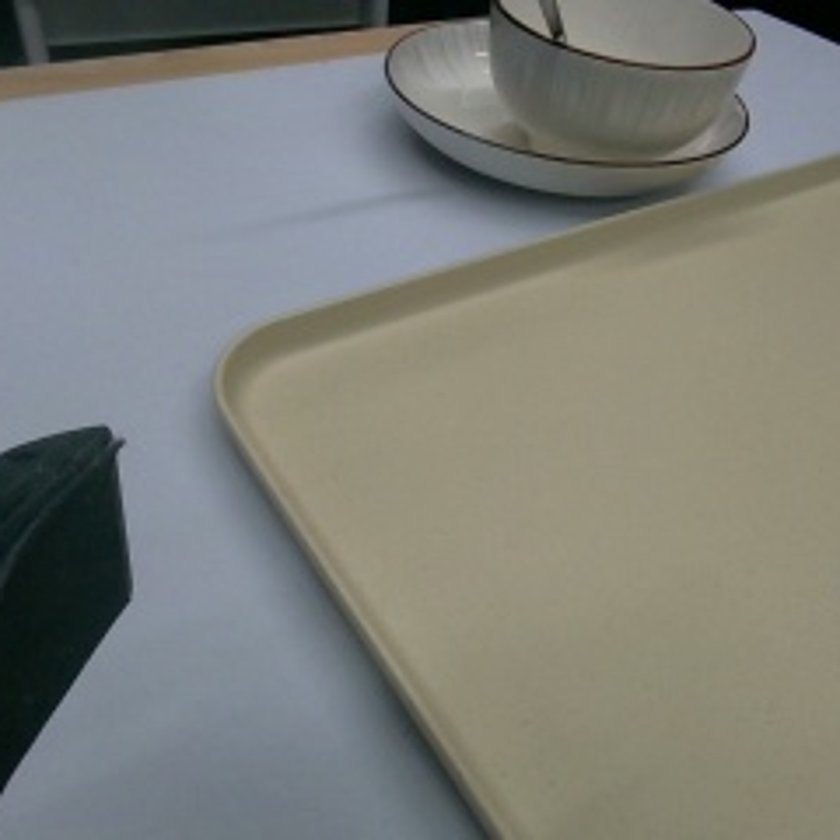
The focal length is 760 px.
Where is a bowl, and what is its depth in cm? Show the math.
Location: (621, 89)
Opposite edges: (495, 77), (740, 77)
Apparent span = 740 - 495 = 245 px
Actual span ~ 10.0 cm
Distance from the camera = focal length * actual span / apparent span = 760 * 10.0 / 245 = 31.0 cm
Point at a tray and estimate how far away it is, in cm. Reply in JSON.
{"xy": [554, 432], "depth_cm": 23.9}
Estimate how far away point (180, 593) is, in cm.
19.0
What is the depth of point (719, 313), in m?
0.29
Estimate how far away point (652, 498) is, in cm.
22.4
